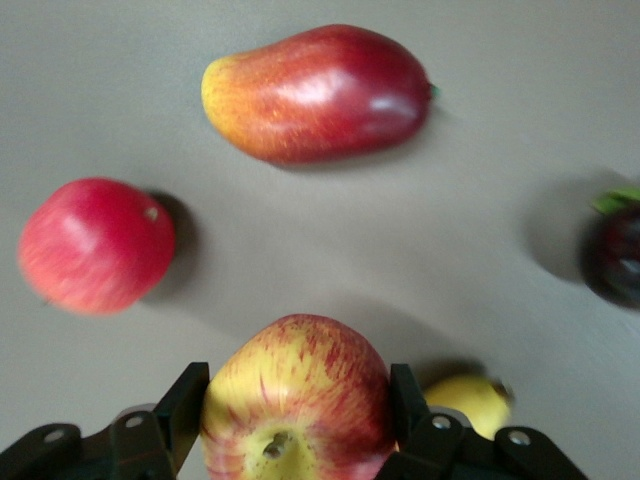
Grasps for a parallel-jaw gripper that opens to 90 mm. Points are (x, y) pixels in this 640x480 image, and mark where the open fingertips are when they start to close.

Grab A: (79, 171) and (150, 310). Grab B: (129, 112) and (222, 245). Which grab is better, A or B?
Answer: A

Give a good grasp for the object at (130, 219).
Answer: [[91, 168], [129, 319]]

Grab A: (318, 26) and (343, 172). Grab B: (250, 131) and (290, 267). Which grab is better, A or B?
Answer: A

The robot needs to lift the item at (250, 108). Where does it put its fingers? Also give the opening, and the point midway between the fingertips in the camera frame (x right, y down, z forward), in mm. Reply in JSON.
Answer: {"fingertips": [[307, 20], [334, 182]], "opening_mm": 86, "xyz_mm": [-1, -76, 208]}

